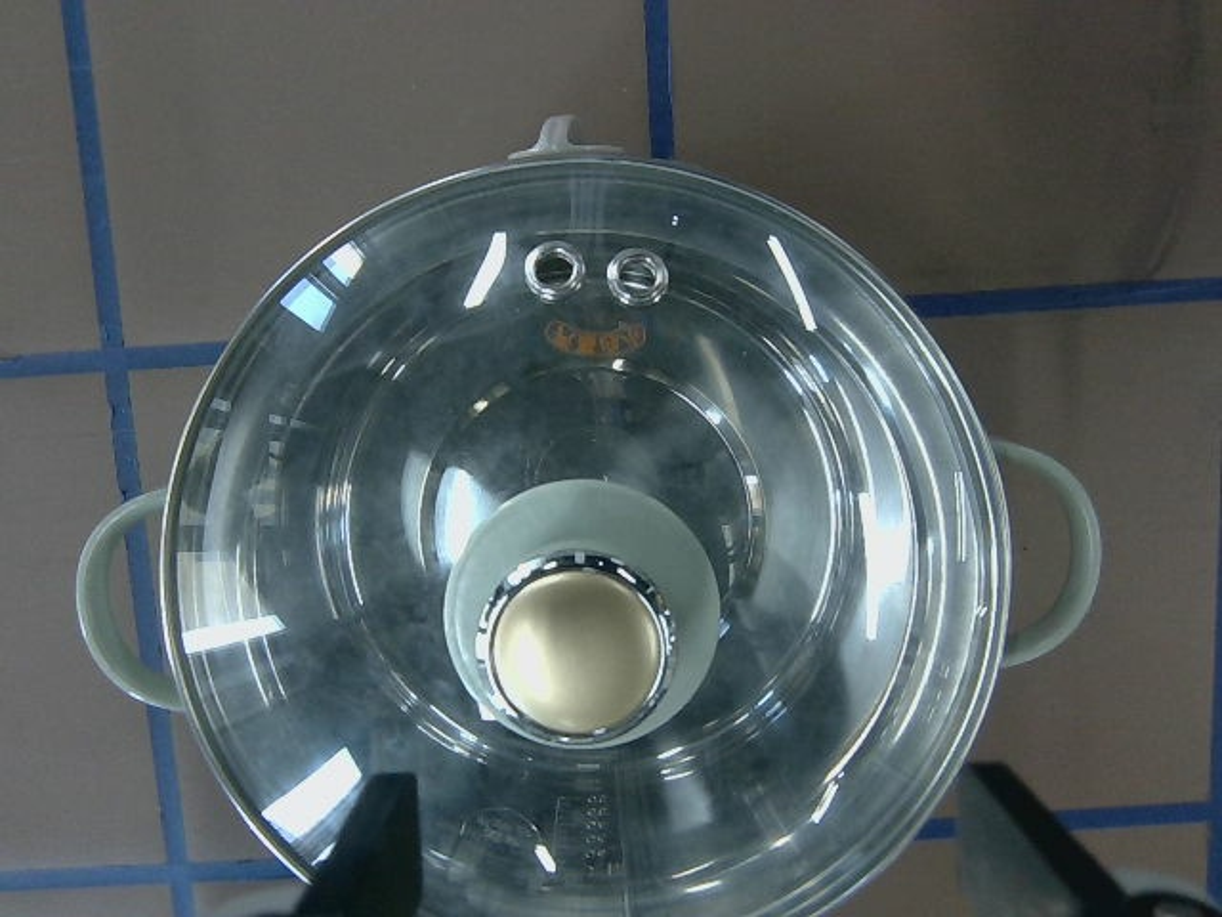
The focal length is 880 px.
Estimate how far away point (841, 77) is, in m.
0.367
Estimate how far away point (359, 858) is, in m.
0.116
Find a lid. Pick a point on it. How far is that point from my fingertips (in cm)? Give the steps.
Where the fingertips would meet: at (682, 784), depth ≈ 16.0 cm
Lid: at (354, 478), depth ≈ 27.2 cm
Forward = object depth − fingertip depth = 27.2 − 16.0 = 11.2 cm
Right of the fingertips ≈ -9.4 cm
Down from the fingertips ≈ -5.2 cm
Straight-line distance = √(forward² + right² + down²) = √(11.2² + (-9.4)² + (-5.2)²) = 15.5 cm
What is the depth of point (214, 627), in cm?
25.8
